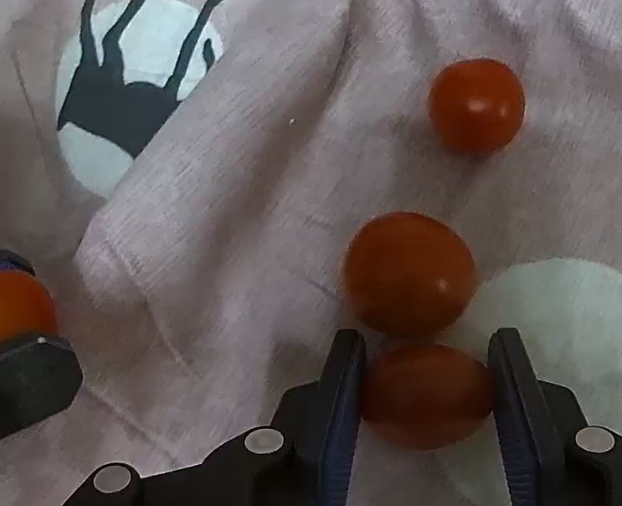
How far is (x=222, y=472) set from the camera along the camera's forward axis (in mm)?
78

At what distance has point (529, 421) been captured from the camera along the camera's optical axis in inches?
3.23

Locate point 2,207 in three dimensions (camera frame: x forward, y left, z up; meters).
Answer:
(0.180, 0.126, 0.015)

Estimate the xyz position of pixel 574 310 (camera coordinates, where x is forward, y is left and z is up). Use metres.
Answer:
(0.121, -0.068, -0.016)

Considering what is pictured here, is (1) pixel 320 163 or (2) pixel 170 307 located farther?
(1) pixel 320 163

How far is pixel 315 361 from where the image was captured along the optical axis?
5.32 inches

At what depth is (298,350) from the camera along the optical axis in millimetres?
137

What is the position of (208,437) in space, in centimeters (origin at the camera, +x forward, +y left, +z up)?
(13.3, 3.0, -5.0)

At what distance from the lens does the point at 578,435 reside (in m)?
0.075

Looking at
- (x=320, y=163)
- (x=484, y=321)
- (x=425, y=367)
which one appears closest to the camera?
(x=425, y=367)

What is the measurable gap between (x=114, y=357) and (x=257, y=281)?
47 mm

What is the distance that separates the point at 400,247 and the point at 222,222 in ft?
0.164

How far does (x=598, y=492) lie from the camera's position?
2.58 inches

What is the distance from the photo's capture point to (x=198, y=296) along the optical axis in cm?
14.1

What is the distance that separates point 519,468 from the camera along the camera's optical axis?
82 mm

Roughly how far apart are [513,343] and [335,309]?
1.97 inches

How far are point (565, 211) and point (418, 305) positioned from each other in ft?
0.182

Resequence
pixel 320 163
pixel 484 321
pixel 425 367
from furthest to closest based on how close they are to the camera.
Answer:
pixel 320 163 > pixel 484 321 > pixel 425 367

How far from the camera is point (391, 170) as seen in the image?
0.153 metres

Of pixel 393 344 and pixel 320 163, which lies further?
pixel 320 163

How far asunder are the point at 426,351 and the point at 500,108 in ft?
0.235

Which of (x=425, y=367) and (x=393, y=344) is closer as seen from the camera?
(x=425, y=367)

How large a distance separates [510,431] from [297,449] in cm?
4.1
